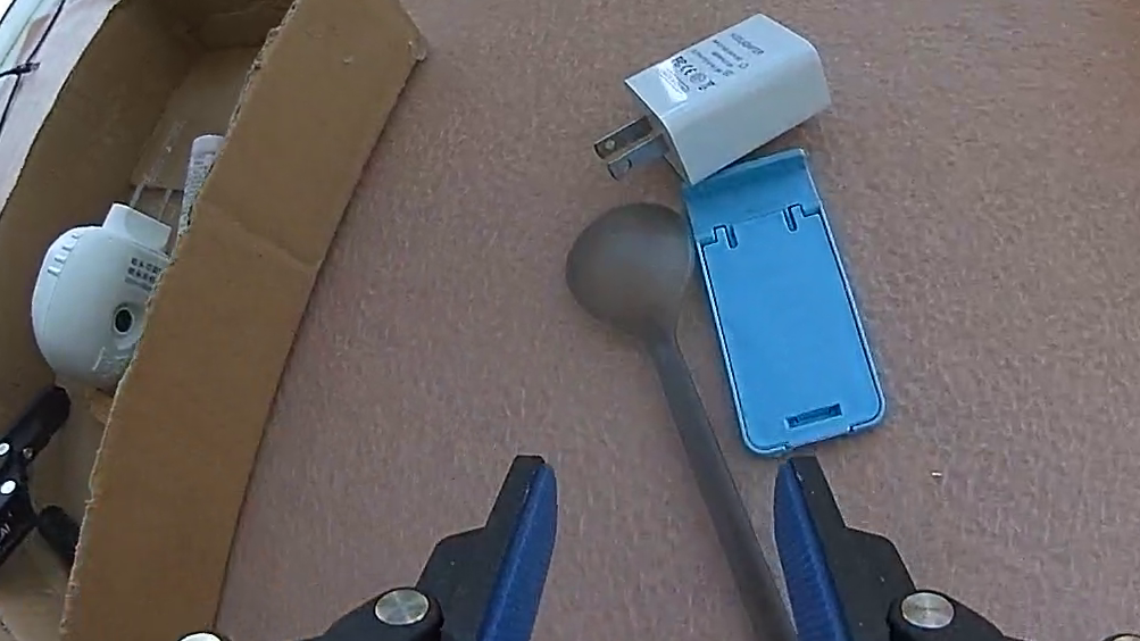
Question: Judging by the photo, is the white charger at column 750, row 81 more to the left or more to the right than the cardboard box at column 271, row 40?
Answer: right

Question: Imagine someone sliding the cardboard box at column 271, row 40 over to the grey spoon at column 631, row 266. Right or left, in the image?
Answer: right

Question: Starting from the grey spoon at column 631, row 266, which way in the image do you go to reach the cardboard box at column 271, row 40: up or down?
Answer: up

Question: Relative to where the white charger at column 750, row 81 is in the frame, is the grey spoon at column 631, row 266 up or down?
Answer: down

